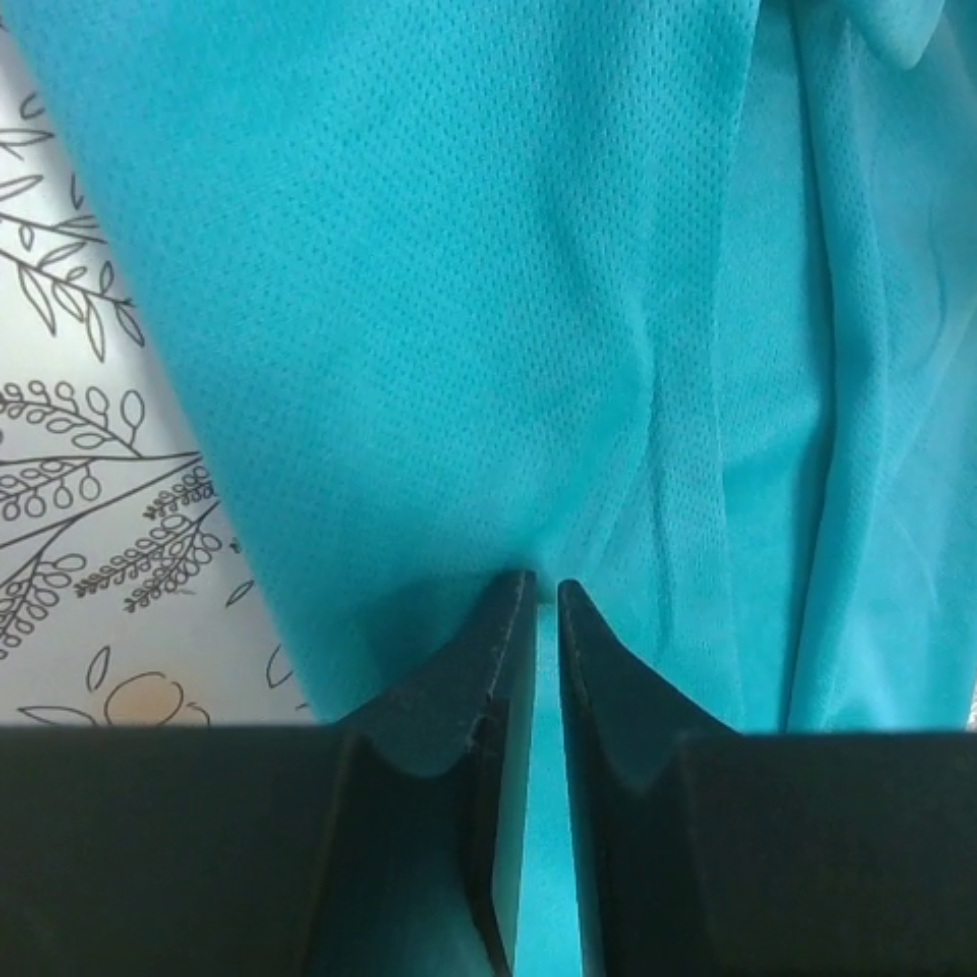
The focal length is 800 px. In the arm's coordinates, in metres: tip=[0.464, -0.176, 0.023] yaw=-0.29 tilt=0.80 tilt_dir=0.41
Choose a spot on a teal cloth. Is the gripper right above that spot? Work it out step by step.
Teal cloth: pixel (607, 294)
Going straight down, the gripper lands at: (535, 589)
Gap right in the image: about 0.013 m
Gap up in the image: about 0.054 m
Image right, in the arm's axes = (cos(yaw), sin(yaw)) = (cos(-0.29), sin(-0.29)) = (0.958, -0.286)
Image up, in the arm's axes = (-sin(yaw), cos(yaw)) = (0.286, 0.958)
Move = gap right * image right + gap up * image up = 0.013 * (0.958, -0.286) + 0.054 * (0.286, 0.958) = (0.028, 0.048) m
Goal = tip + move = (0.464, -0.176) + (0.028, 0.048) = (0.492, -0.128) m
Distance to move = sqrt(0.028^2 + 0.048^2) = 0.056 m
Lined up (within 0.02 m)? 0.056 >= 0.02, so no
